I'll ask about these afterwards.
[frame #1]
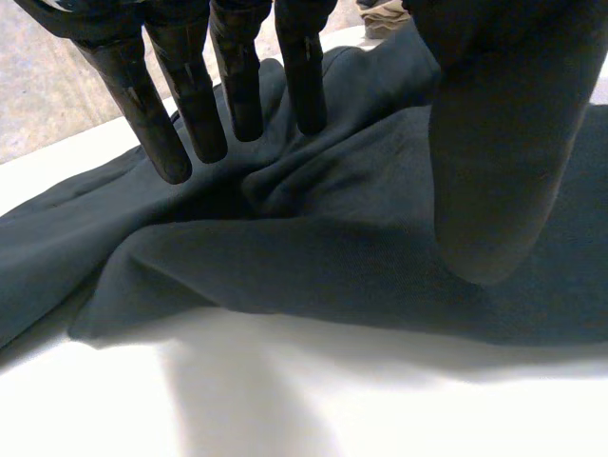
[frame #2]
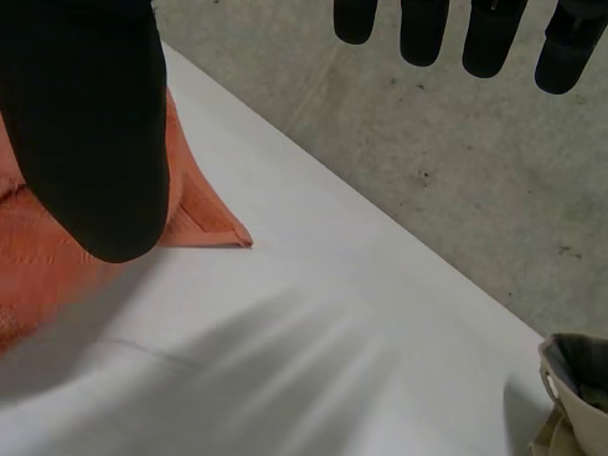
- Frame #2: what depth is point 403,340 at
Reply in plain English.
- It's 374mm away.
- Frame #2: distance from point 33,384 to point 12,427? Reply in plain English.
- About 18mm apart.
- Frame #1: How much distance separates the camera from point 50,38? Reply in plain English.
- About 596mm.
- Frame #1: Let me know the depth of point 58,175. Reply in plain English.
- It's 461mm away.
